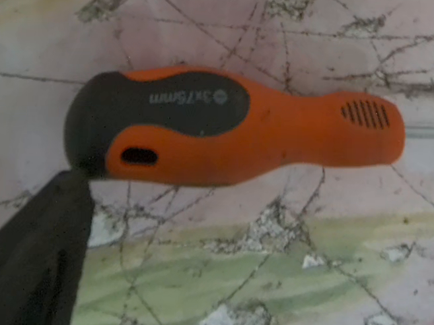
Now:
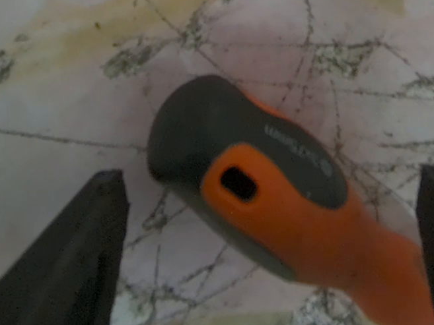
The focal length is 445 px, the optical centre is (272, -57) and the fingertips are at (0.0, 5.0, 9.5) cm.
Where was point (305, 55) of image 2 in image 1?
[258, 1]
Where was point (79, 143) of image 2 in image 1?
[57, 81]
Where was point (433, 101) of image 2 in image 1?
[368, 40]
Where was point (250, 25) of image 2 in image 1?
out of view
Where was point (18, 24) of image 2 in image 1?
out of view
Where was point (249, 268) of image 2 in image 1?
[209, 189]
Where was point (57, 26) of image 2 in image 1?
out of view
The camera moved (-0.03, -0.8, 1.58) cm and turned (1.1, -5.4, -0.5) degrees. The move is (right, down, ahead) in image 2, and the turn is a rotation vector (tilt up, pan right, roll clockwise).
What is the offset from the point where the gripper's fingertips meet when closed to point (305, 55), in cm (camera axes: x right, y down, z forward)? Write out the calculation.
Same point in image 1: (258, 1)
Lens distortion: small
Without the rotation = (258, 1) rotated by (-1.1, 5.4, 0.5) degrees = (299, 10)
Shift in y = 10 − 55 = -45 px
Pixels from centre = 10 − (-57) = 67 px
Depth = (focal length × move down − pixels from centre × move ahead) / shift = (445 × (-0.8) − 67 × 1.58) / (-45) = (-356 − 105.86) / (-45) = -461.86 / (-45) = 10.3 cm
Right of the camera ≈ 0.8 cm
Down from the camera ≈ 2.4 cm
Offset = (right, down, depth) − fingertips = (0.8, 2.4, 10.3) − (0.0, 5.0, 9.5) = (0.8, -2.6, 0.8) cm
Between the fingers? no
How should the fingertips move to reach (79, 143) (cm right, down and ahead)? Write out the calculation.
Same point in image 1: (57, 81)
Lens distortion: small
Without the rotation = (57, 81) rotated by (-1.1, 5.4, 0.5) degrees = (104, 83)
Shift in y = 83 − 143 = -60 px
Pixels from centre = 83 − (-57) = 140 px
Depth = (focal length × move down − pixels from centre × move ahead) / shift = (445 × (-0.8) − 140 × 1.58) / (-60) = (-356 − 221.2) / (-60) = -577.2 / (-60) = 9.6 cm
Right of the camera ≈ -4.2 cm
Down from the camera ≈ 4.1 cm
Offset = (right, down, depth) − fingertips = (-4.2, 4.1, 9.6) − (0.0, 5.0, 9.5) = (-4.2, -0.9, 0.1) cm
Between the fingers? maybe
